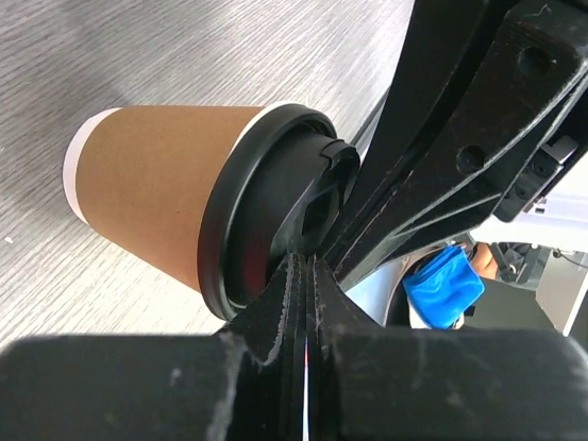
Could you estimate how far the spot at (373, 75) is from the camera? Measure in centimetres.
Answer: approx. 49.0 cm
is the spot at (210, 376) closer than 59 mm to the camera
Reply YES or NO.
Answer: YES
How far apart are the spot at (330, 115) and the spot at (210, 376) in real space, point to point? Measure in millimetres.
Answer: approx. 397 mm
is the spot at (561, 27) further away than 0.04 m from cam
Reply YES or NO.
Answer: YES
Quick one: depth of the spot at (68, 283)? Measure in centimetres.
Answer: approx. 19.8 cm
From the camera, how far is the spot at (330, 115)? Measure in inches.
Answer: approx. 16.1 in
